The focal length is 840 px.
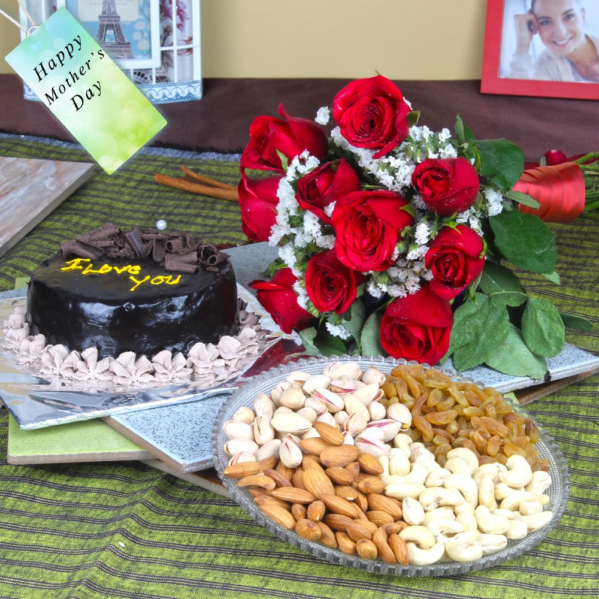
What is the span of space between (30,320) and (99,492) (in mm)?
277

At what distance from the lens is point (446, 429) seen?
2.28 feet

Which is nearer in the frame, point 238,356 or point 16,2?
point 238,356

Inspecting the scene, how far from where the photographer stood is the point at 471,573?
62 cm

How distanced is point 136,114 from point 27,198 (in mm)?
536

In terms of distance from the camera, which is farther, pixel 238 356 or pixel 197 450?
pixel 238 356

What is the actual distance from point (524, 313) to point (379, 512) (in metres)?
0.40

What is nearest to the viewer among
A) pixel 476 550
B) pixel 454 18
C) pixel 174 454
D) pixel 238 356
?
pixel 476 550

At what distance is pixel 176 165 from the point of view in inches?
63.1

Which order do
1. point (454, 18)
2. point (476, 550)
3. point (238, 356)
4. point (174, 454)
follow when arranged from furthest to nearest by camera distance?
point (454, 18)
point (238, 356)
point (174, 454)
point (476, 550)

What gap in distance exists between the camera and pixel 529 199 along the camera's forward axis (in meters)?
0.89

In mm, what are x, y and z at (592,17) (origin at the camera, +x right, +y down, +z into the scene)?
(555, -534, 1589)

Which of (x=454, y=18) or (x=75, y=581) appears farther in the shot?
(x=454, y=18)

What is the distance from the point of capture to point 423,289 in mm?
847

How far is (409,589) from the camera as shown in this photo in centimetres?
60

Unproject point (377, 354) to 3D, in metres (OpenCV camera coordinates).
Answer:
(0.08, 0.06, 0.89)

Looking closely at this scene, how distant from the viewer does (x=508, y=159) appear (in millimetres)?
863

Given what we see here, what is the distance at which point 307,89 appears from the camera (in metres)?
1.74

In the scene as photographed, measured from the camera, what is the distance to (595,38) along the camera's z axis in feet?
5.24

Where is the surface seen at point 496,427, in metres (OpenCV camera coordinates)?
(0.16, 0.10, 0.68)

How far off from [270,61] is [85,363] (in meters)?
1.23

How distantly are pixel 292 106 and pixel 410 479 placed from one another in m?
1.22

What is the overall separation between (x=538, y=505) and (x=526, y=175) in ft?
1.86
